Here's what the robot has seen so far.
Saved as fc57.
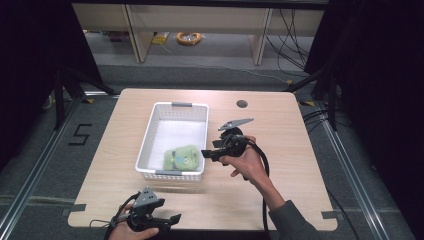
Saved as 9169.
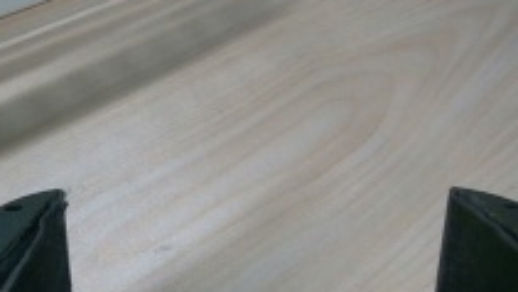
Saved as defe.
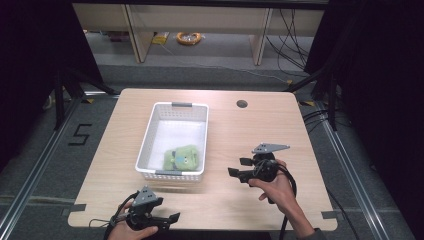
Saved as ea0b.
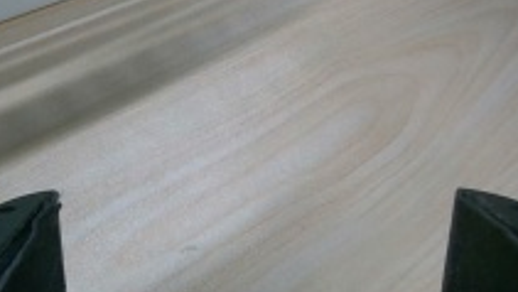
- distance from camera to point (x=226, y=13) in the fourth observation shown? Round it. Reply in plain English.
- Approximately 7 inches.
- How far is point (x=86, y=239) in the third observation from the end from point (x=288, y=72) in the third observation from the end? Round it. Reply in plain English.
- That's roughly 4 inches.
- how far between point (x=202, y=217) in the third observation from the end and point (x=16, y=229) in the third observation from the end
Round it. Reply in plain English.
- Somewhere around 3 inches.
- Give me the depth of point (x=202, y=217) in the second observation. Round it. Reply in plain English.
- Point (x=202, y=217) in the second observation sits about 6 inches away.
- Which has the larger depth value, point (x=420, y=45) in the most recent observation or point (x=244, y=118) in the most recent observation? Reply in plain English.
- The farther one is point (x=420, y=45) in the most recent observation.
